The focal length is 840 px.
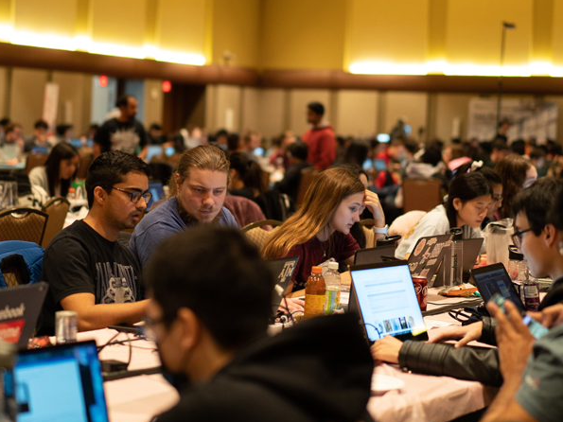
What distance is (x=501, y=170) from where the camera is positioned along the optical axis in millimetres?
6202

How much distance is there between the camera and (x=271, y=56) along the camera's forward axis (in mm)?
19826

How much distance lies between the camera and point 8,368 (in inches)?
62.4

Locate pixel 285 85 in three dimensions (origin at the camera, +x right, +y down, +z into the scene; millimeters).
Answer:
(85, -2918, 19612)

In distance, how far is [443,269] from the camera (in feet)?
14.8

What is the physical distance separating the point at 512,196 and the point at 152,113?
41.6ft

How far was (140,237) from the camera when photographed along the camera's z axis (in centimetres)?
369

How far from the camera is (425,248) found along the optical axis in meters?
4.27

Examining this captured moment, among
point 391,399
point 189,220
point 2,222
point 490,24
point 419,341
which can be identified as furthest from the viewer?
point 490,24

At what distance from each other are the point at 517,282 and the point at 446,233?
58 centimetres

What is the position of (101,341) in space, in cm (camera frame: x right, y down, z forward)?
(-63, 46, 295)

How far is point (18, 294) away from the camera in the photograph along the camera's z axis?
2.32 m

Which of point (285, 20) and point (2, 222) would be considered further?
point (285, 20)

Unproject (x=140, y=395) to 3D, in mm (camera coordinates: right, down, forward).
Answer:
(-399, 520, 2375)

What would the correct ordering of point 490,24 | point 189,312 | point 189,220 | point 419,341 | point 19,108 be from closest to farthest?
point 189,312
point 419,341
point 189,220
point 19,108
point 490,24

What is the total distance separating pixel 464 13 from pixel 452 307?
50.7ft

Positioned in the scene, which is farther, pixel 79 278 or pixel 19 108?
pixel 19 108

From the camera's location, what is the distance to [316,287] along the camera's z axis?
331cm

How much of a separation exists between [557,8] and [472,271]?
630 inches

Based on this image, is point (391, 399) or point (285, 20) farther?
point (285, 20)

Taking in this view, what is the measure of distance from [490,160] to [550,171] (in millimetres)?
819

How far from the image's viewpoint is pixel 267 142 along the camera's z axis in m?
19.6

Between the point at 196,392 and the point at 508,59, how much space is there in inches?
709
